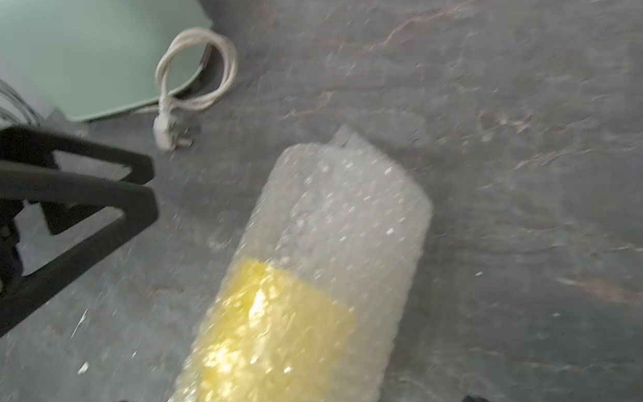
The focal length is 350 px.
### Compare the surface at [557, 348] with the surface at [282, 342]: which one is closer to the camera?
The surface at [282, 342].

### Now find how far the surface at [108, 73] is from the surface at [282, 342].
37.8 centimeters.

### Along the viewing direction, how far away is the surface at [145, 190]?
16.1 centimeters.

